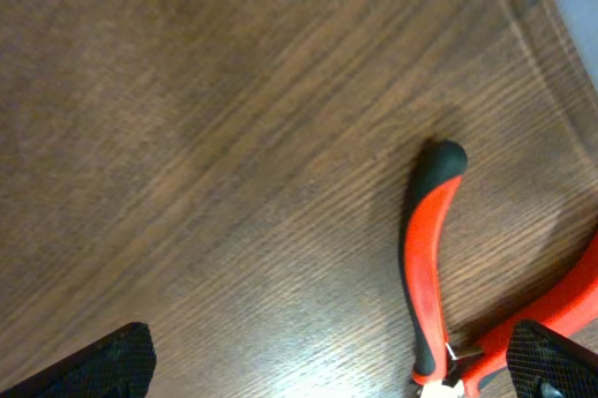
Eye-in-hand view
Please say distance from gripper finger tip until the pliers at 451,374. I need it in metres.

0.065

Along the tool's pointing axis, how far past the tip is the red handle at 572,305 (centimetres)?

2.1

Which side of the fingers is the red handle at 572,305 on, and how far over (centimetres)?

right by 7.6

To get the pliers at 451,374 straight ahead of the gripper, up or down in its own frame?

down

